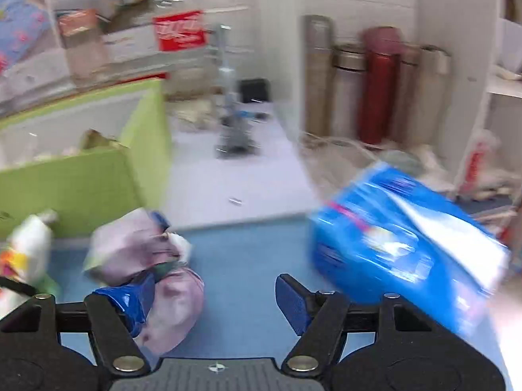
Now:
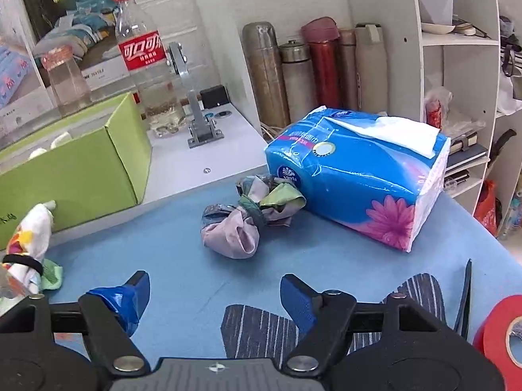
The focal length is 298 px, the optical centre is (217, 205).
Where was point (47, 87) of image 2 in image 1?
[65, 48]
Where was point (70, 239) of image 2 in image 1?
[70, 249]
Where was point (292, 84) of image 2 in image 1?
[339, 91]
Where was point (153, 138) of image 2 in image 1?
[176, 131]
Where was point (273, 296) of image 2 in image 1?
hidden
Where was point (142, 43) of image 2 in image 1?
[179, 22]
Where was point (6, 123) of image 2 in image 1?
[14, 85]
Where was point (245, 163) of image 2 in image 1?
[279, 202]
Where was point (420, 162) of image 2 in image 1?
[473, 291]
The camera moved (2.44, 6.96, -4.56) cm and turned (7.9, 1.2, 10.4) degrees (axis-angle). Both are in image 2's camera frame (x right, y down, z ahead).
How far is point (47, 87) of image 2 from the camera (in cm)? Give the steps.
Match in image 1: (65, 48)
Lens distortion: too large to triangulate
Estimated depth ≈ 46.8 cm
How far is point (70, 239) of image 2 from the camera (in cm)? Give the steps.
Match in image 1: (70, 249)
Lens distortion: too large to triangulate
Estimated depth ≈ 30.9 cm
